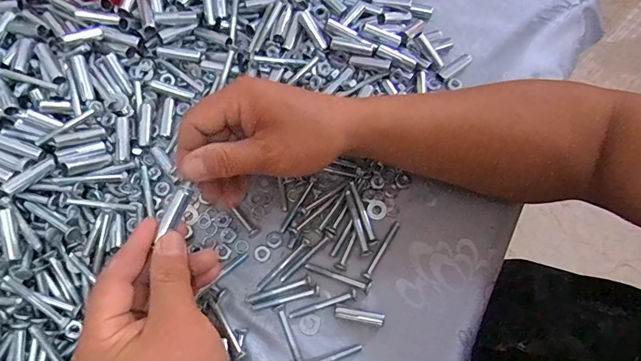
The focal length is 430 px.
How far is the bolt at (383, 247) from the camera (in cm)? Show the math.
Endpoints: (398, 222), (365, 278)
True size ≈ 5.4 cm
Apparent size = √((398 - 365)² + (278 - 222)²) = 65 px
Depth = focal length × true size / apparent size = 430 × 5.4 / 65 = 35.7 cm
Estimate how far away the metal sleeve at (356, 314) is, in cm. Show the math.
Endpoints: (334, 309), (384, 321)
True size ≈ 4.1 cm
Apparent size = √((384 - 334)² + (321 - 309)²) = 51 px
Depth = focal length × true size / apparent size = 430 × 4.1 / 51 = 34.6 cm
